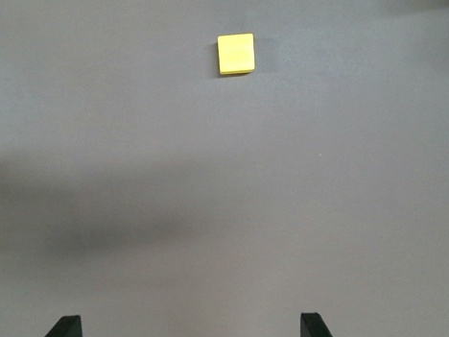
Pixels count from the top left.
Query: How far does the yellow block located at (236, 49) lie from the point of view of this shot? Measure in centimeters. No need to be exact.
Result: Roughly 51 cm.
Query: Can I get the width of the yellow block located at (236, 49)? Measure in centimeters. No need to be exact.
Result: Around 5 cm, I'd say.
